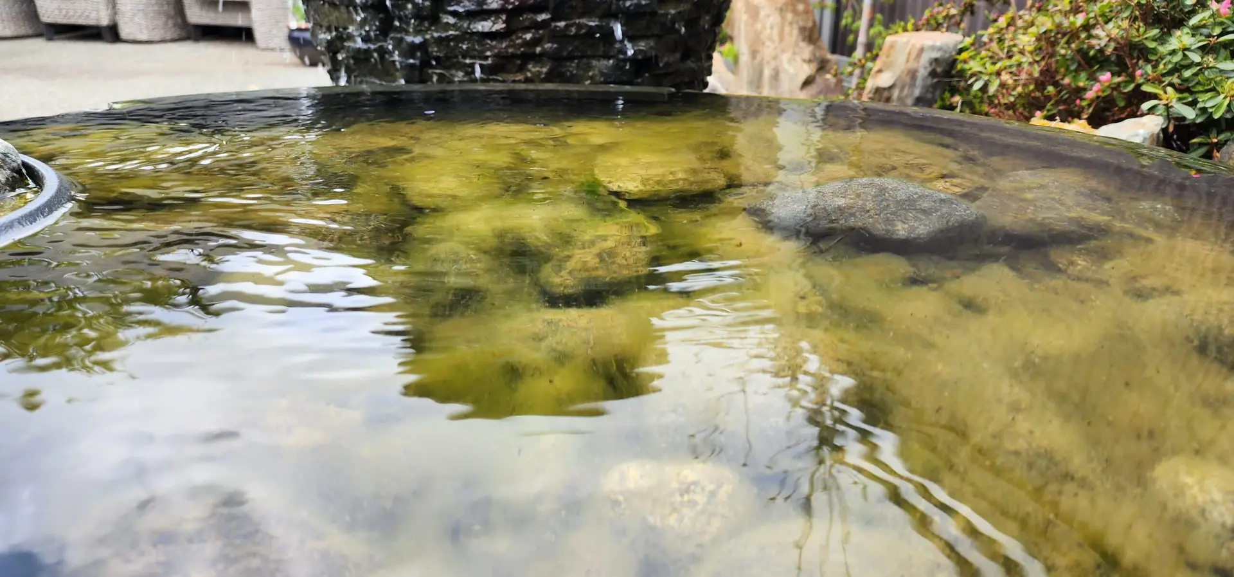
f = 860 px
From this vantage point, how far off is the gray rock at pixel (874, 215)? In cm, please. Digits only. 99.0
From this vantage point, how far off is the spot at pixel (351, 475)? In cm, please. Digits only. 57.8
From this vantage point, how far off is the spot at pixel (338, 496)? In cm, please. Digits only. 56.2
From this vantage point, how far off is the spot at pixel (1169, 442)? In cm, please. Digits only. 61.1
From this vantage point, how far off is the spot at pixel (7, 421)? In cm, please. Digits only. 61.0
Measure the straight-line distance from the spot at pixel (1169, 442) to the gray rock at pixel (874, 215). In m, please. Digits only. 0.436
